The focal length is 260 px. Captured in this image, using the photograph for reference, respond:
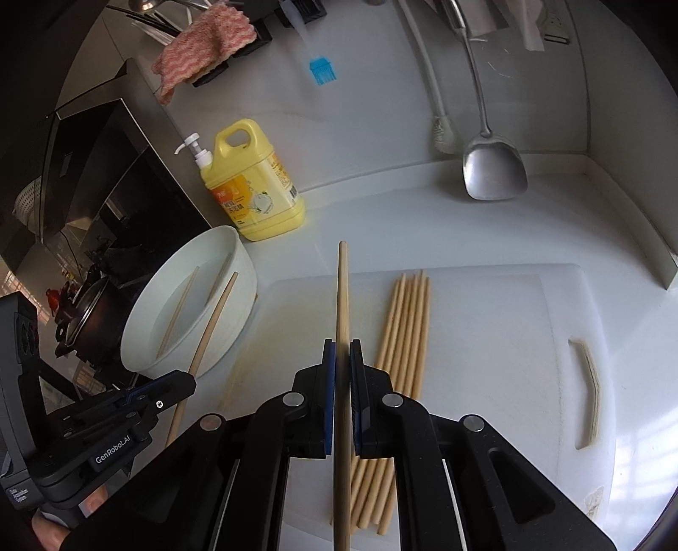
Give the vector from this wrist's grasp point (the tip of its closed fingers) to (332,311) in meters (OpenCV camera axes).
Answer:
(-0.010, -0.012, 0.156)

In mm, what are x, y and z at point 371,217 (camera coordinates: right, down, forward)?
(48, -111, 393)

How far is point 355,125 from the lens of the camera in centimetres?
35.9

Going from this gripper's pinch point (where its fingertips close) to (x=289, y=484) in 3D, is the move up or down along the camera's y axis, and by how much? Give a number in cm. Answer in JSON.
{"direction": "down", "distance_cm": 13.0}

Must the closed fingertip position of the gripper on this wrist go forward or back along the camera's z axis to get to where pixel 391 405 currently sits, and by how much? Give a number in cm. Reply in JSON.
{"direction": "back", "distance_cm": 5.7}

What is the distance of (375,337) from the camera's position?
243 mm

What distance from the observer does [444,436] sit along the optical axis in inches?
2.49

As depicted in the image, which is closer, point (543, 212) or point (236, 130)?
point (543, 212)

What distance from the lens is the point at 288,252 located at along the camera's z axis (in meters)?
0.417

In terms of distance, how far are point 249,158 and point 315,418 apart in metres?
0.392

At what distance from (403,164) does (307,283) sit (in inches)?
10.16

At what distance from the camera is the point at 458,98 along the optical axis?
279mm

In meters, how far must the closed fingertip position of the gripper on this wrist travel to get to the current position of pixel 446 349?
0.119

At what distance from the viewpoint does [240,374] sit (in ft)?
0.908

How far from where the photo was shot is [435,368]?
20.0cm

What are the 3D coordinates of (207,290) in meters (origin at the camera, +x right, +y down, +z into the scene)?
(-0.227, 0.003, 0.403)

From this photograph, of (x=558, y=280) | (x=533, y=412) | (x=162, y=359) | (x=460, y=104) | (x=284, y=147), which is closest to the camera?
(x=533, y=412)

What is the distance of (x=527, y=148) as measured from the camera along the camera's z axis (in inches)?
11.78

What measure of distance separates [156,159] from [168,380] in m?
0.441

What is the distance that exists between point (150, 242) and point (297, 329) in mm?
575

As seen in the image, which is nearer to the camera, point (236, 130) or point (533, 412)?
point (533, 412)

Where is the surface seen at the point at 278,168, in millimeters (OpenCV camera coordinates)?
(-102, -198, 387)

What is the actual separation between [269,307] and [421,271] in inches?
7.70

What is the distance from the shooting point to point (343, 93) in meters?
0.318

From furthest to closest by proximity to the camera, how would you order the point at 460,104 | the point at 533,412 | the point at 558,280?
the point at 460,104 > the point at 558,280 > the point at 533,412

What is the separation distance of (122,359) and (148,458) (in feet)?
0.517
